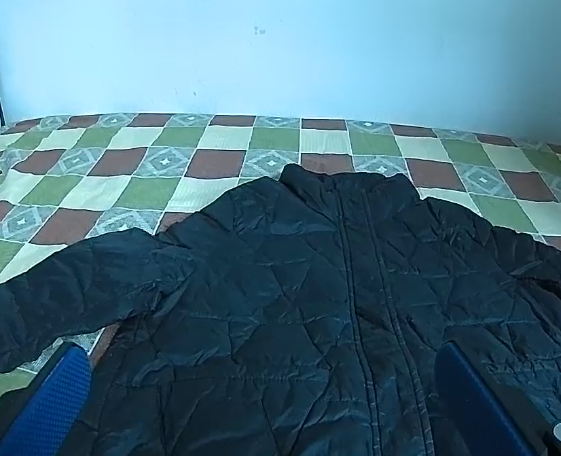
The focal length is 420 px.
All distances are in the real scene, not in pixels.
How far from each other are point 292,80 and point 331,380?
2.400ft

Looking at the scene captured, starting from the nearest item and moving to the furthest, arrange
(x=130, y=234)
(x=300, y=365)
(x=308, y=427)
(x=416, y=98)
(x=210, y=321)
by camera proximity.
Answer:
(x=308, y=427), (x=300, y=365), (x=210, y=321), (x=130, y=234), (x=416, y=98)

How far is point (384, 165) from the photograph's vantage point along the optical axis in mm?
736

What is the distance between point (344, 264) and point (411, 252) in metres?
0.10

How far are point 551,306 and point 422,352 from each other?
19.4 centimetres

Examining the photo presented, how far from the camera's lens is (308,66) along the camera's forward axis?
34.79 inches

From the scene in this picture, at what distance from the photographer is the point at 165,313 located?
1.380 ft

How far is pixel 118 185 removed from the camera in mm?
687

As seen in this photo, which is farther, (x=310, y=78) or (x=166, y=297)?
(x=310, y=78)

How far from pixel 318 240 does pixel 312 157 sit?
266 millimetres

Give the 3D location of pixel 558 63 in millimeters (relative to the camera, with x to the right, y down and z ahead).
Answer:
(665, -387, 777)

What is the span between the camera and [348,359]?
0.37m

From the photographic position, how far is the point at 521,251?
20.04 inches

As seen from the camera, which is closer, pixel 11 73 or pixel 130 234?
pixel 130 234

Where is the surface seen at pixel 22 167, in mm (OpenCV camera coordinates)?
(-543, -128, 755)

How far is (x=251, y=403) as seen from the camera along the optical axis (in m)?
0.32

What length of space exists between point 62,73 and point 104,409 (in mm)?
962

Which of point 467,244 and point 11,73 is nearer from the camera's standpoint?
point 467,244

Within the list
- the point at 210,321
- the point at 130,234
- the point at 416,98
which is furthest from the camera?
the point at 416,98

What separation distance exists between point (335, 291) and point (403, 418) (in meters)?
0.18

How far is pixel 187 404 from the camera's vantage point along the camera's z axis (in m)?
0.31

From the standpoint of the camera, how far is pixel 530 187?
69.3cm

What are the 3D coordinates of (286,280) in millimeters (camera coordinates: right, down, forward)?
(7, 59, 472)
